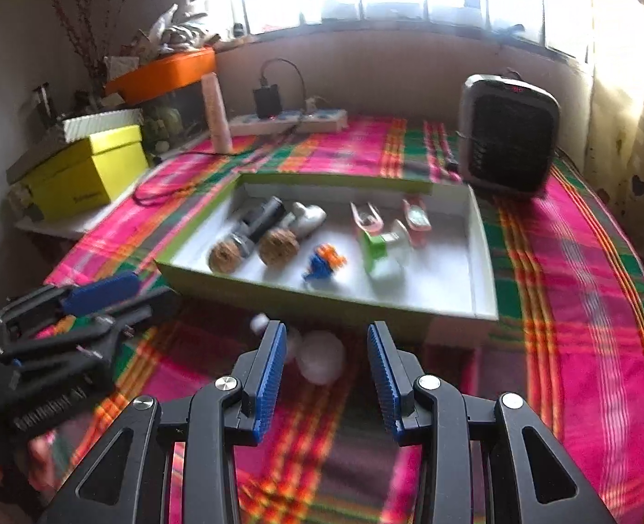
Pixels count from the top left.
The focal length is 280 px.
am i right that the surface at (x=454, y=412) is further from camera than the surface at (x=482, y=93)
no

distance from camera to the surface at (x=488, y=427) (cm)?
about 6 centimetres

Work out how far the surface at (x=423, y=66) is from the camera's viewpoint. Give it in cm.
about 46 centimetres

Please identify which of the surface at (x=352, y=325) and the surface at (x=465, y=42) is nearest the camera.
the surface at (x=352, y=325)

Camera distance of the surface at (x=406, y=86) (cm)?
about 50 centimetres

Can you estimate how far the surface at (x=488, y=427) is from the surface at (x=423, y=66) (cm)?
about 62 centimetres

